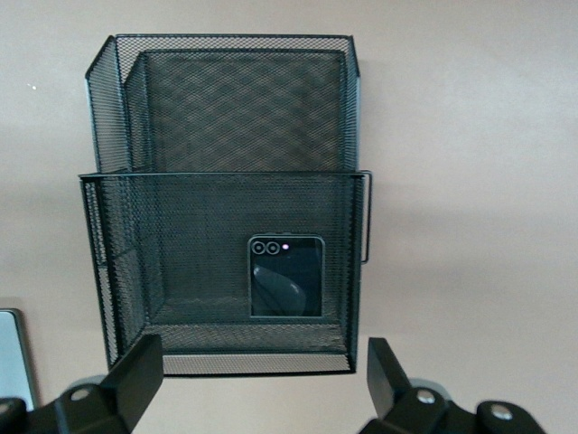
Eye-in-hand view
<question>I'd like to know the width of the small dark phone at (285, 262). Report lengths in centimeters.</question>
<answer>About 7.1 cm.</answer>
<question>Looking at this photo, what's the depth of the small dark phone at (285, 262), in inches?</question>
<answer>Roughly 12.9 in from the viewpoint.</answer>
